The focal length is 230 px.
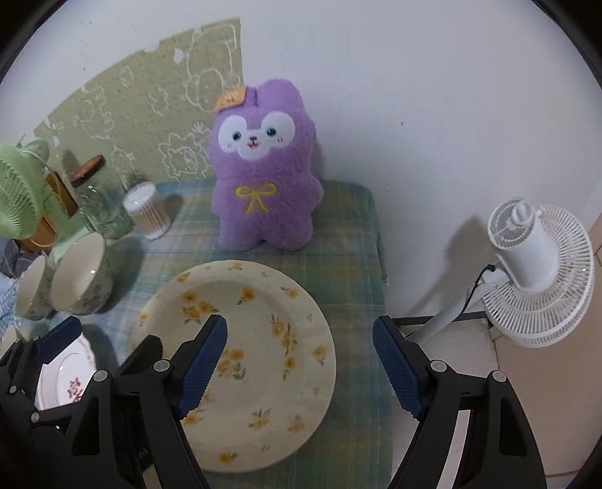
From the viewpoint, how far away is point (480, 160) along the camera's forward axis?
0.296 metres

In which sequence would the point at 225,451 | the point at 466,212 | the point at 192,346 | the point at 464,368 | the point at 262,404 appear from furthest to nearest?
the point at 464,368 > the point at 466,212 > the point at 262,404 > the point at 225,451 > the point at 192,346

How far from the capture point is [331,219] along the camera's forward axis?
313mm

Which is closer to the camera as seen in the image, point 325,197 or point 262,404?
point 262,404

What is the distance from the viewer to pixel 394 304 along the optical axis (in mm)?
746

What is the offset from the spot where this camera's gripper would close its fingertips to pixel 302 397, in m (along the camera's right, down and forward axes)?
(0.001, 0.072, 0.029)

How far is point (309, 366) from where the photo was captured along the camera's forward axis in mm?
174

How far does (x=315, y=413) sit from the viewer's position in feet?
0.486

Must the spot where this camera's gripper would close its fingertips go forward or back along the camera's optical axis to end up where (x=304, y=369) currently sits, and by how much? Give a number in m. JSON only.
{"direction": "forward", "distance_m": 0.045}

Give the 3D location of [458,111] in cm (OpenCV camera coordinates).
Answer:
(24.3, -22.6, 23.8)

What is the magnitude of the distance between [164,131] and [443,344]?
1.205 metres

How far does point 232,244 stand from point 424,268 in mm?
511

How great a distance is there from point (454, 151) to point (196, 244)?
1.418ft

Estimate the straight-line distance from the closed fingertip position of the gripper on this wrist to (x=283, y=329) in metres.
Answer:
0.084

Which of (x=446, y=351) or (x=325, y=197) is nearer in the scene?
(x=325, y=197)

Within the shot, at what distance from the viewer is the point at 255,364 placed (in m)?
0.202

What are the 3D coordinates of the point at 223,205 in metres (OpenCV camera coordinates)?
(-0.087, -0.060, 0.252)

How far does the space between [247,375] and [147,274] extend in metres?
0.197

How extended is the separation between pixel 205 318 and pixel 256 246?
0.111 meters

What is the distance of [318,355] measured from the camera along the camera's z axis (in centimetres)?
17.8

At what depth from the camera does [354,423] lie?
165 millimetres

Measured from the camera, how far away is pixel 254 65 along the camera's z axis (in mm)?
225

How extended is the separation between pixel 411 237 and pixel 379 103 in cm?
31.0

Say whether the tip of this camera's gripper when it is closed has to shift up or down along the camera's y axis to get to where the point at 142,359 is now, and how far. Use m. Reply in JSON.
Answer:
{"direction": "down", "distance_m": 0.020}

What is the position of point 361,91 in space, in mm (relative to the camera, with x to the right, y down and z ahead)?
(84, -228, 249)

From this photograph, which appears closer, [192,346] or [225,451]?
[192,346]

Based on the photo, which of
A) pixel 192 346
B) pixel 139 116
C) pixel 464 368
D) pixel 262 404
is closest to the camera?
pixel 192 346
